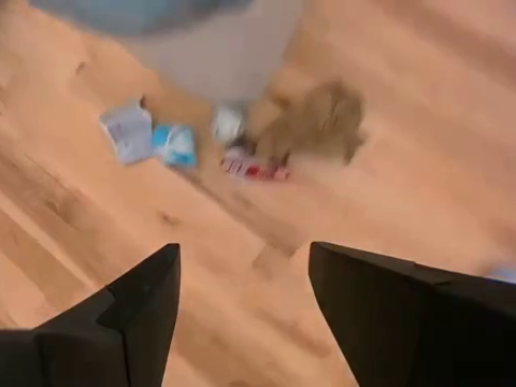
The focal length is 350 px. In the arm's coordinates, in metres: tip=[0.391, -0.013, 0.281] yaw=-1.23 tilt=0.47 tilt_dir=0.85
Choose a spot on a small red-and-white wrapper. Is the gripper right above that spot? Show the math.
Small red-and-white wrapper: at (248, 167)
Spot straight below the gripper: (283, 224)
Gap right in the image ~ -0.037 m
Gap up in the image ~ 0.063 m
Image right, in the arm's axes = (cos(yaw), sin(yaw)) = (cos(-1.23), sin(-1.23)) = (0.334, -0.942)
Image up, in the arm's axes = (-sin(yaw), cos(yaw)) = (0.942, 0.334)
Move = gap right * image right + gap up * image up = -0.037 * (0.334, -0.942) + 0.063 * (0.942, 0.334) = (0.047, 0.056) m
Target = tip + move = (0.391, -0.013) + (0.047, 0.056) = (0.438, 0.043) m
Length of the move = sqrt(0.047**2 + 0.056**2) = 0.073 m
Lined up (within 0.02 m)? 0.073 >= 0.02, so no
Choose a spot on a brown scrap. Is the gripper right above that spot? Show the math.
Brown scrap: at (315, 122)
Spot straight below the gripper: (283, 224)
Gap right in the image ~ 0.034 m
Gap up in the image ~ 0.108 m
Image right, in the arm's axes = (cos(yaw), sin(yaw)) = (cos(-1.23), sin(-1.23)) = (0.334, -0.942)
Image up, in the arm's axes = (-sin(yaw), cos(yaw)) = (0.942, 0.334)
Move = gap right * image right + gap up * image up = 0.034 * (0.334, -0.942) + 0.108 * (0.942, 0.334) = (0.113, 0.004) m
Target = tip + move = (0.391, -0.013) + (0.113, 0.004) = (0.504, -0.009) m
Length of the move = sqrt(0.113**2 + 0.004**2) = 0.113 m
Lined up (within 0.02 m)? 0.113 >= 0.02, so no
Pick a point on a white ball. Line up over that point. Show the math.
White ball: at (229, 122)
Spot straight below the gripper: (283, 224)
Gap right in the image ~ -0.053 m
Gap up in the image ~ 0.107 m
Image right, in the arm's axes = (cos(yaw), sin(yaw)) = (cos(-1.23), sin(-1.23)) = (0.334, -0.942)
Image up, in the arm's axes = (-sin(yaw), cos(yaw)) = (0.942, 0.334)
Move = gap right * image right + gap up * image up = -0.053 * (0.334, -0.942) + 0.107 * (0.942, 0.334) = (0.083, 0.086) m
Target = tip + move = (0.391, -0.013) + (0.083, 0.086) = (0.474, 0.073) m
Length of the move = sqrt(0.083**2 + 0.086**2) = 0.120 m
Lined up to begin with (within 0.02 m)? 0.120 >= 0.02, so no
